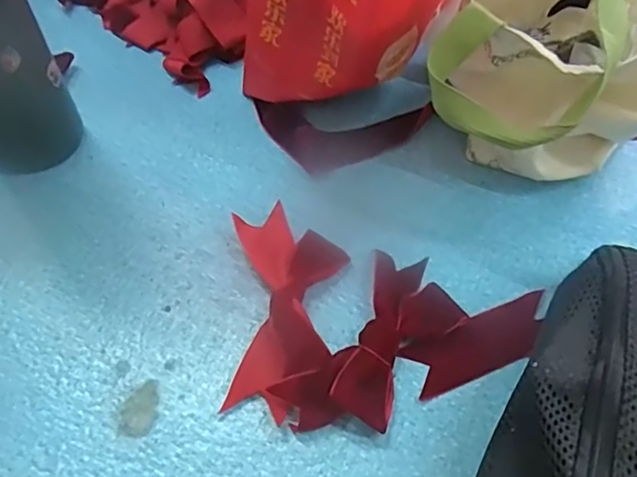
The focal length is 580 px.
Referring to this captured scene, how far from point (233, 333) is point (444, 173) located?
22.1 centimetres

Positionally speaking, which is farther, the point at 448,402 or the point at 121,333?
the point at 121,333

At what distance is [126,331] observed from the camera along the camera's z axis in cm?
40.2

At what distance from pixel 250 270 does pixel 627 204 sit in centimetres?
29.6

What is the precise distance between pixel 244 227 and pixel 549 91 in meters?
0.27

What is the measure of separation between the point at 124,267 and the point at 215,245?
0.07 m

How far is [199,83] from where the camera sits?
1.864ft

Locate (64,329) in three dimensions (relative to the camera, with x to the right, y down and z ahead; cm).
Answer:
(-17.7, 6.3, 40.4)

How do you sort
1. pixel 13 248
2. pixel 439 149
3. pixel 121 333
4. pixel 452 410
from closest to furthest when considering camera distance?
pixel 452 410 → pixel 121 333 → pixel 13 248 → pixel 439 149

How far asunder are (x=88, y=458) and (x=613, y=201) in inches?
16.33

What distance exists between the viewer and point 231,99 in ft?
1.82

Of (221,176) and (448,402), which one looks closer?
(448,402)

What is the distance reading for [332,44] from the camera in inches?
17.15

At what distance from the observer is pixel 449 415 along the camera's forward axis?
0.35m

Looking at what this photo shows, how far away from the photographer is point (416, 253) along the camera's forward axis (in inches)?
16.98

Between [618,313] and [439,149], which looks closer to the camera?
[618,313]

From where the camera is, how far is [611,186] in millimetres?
466

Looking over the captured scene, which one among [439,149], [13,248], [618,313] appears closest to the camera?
[618,313]

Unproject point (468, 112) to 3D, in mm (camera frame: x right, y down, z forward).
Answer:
(94, -79, 365)

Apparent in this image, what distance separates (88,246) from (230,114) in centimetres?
18.1

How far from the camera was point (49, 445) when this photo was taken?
0.35 meters

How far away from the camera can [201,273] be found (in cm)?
43.1

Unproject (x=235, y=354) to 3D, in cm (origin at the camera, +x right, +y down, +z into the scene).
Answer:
(-5.5, 7.7, 38.7)
